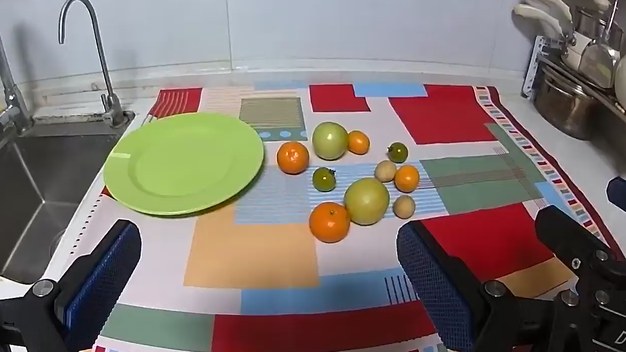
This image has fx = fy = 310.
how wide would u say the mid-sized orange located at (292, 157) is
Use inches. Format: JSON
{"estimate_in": 1.6}
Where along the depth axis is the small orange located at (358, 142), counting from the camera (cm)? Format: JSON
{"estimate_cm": 42.2}
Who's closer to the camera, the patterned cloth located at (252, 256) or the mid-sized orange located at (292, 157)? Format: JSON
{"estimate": "patterned cloth"}
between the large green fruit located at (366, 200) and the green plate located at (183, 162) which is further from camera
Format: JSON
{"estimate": "green plate"}
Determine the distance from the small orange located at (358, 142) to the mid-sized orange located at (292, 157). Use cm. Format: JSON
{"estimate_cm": 10.4}
